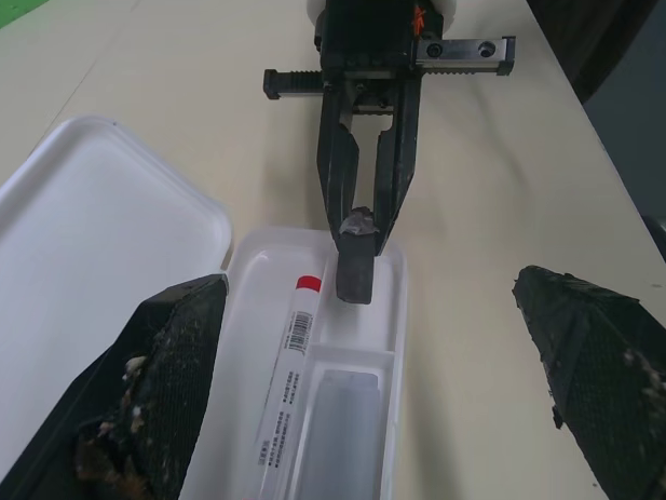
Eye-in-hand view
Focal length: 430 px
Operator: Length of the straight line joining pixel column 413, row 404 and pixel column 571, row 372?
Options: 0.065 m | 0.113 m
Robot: 0.113 m
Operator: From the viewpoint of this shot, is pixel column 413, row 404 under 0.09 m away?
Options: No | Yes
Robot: No
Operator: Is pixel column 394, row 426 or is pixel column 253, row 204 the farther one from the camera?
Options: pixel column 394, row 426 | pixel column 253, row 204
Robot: pixel column 253, row 204
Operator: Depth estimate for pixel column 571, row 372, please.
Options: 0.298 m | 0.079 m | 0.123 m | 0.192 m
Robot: 0.079 m
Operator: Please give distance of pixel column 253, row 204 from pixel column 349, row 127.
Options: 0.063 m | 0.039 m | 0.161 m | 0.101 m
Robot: 0.101 m
